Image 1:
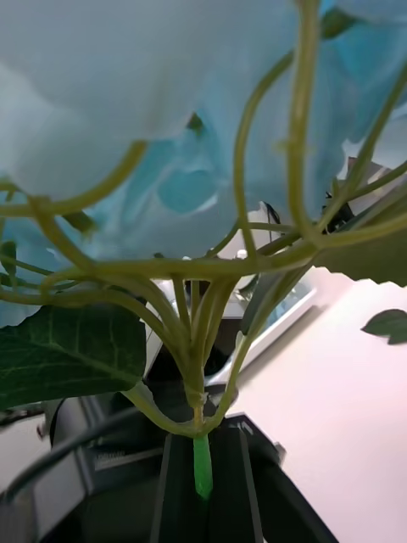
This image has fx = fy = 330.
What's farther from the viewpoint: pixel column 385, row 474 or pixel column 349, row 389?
pixel column 349, row 389
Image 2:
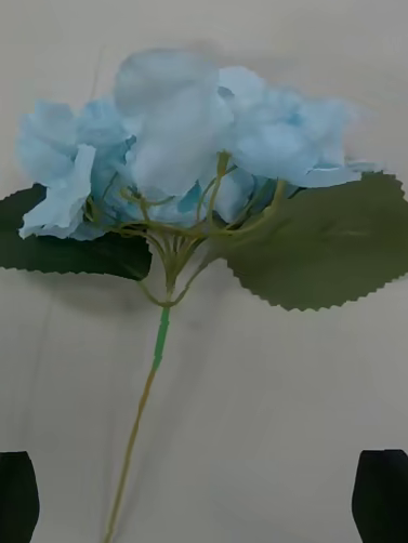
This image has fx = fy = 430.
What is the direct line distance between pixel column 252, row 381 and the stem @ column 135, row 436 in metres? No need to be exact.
0.08
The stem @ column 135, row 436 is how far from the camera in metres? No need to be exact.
0.25
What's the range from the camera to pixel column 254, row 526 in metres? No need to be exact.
0.24
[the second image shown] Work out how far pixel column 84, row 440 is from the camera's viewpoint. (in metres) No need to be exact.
0.26
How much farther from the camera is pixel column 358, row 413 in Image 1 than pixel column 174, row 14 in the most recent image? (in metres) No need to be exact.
0.19
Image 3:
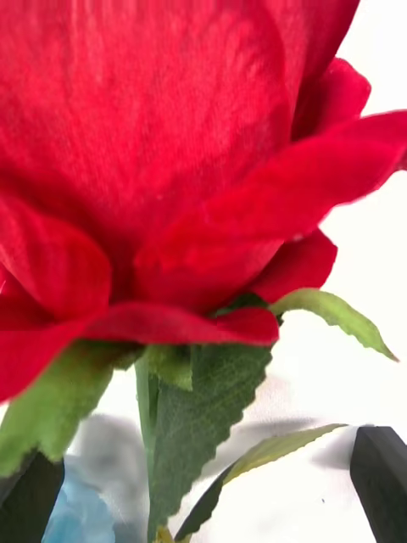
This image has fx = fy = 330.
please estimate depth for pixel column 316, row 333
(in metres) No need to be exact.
0.10
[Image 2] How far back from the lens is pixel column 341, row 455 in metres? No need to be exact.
0.23
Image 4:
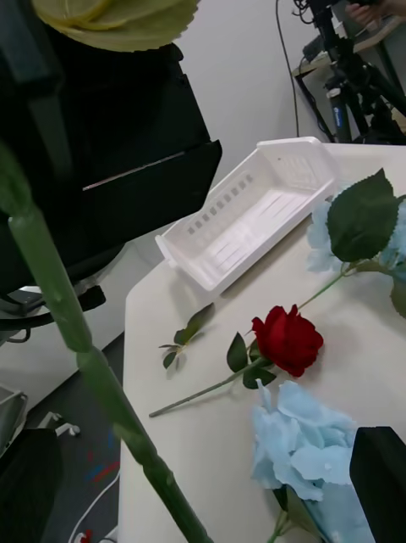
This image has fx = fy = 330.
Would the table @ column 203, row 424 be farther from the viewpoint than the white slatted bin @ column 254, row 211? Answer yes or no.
no
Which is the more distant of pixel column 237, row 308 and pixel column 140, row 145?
pixel column 237, row 308
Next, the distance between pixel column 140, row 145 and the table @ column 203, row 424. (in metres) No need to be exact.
0.43
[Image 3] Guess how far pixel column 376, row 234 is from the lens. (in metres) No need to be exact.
0.09
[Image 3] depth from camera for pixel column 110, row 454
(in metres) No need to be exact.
0.11
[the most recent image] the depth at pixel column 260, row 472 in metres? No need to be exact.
0.25
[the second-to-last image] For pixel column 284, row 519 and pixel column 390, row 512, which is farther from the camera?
pixel column 284, row 519
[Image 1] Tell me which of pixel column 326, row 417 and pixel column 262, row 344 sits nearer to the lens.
pixel column 326, row 417
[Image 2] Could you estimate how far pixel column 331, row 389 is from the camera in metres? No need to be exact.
0.23
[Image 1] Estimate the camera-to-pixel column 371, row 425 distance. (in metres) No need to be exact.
0.40
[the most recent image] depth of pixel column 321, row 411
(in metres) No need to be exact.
0.28
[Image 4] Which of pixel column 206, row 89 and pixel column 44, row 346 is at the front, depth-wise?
pixel column 206, row 89
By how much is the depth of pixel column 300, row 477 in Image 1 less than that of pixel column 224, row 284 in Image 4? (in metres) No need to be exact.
0.25
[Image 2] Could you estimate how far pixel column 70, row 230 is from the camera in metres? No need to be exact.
0.21
